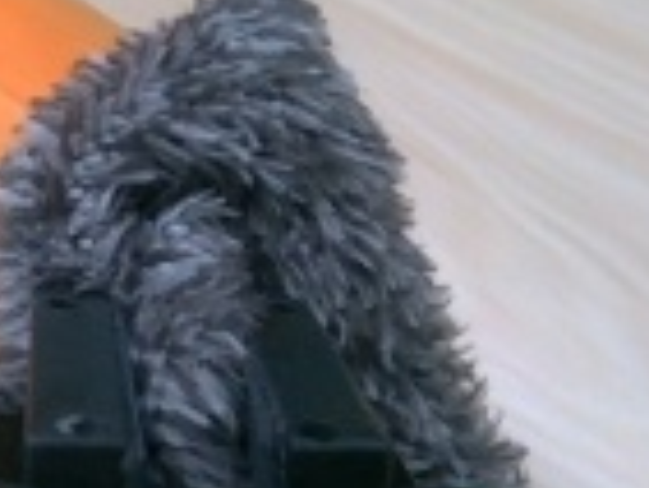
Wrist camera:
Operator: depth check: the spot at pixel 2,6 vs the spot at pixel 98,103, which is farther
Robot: the spot at pixel 2,6
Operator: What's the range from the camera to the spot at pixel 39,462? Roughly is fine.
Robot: 3 inches
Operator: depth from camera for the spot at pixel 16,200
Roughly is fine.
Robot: 4 inches
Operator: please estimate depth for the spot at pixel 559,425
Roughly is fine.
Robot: 7 inches
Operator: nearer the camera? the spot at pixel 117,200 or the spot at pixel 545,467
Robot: the spot at pixel 117,200
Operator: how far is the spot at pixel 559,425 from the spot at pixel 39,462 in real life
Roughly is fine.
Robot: 5 inches
